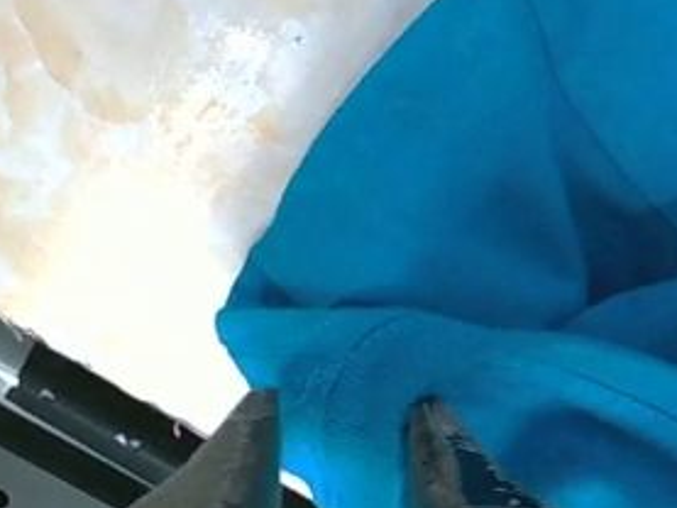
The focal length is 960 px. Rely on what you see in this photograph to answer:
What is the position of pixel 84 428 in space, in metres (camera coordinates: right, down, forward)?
(-0.056, 0.039, 0.210)

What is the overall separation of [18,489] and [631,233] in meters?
0.142

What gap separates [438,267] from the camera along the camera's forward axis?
0.162m

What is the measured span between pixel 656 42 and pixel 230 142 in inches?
2.97

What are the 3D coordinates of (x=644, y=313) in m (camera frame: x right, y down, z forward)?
(0.051, 0.010, 0.160)

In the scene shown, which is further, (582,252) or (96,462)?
(96,462)

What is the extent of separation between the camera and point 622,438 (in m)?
0.149

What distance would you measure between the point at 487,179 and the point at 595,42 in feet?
0.091

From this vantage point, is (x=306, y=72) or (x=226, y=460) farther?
(x=306, y=72)

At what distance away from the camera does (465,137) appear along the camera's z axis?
158mm

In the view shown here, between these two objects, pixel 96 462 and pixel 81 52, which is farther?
pixel 96 462

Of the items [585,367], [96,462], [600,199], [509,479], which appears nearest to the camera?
[509,479]

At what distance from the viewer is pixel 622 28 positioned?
6.07 inches

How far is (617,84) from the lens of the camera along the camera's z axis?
0.158m

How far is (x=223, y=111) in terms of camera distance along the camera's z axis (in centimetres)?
17.4

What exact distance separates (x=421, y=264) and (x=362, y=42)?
0.040 meters

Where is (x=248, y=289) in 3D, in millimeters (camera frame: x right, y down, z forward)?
(-16, 7, 174)

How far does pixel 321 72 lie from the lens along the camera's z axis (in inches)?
6.65

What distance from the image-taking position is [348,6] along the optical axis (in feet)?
0.535

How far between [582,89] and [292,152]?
0.174ft

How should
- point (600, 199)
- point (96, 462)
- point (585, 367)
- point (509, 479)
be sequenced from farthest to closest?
point (96, 462), point (600, 199), point (585, 367), point (509, 479)

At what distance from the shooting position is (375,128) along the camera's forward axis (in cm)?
16.1

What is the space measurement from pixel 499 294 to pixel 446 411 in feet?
0.125
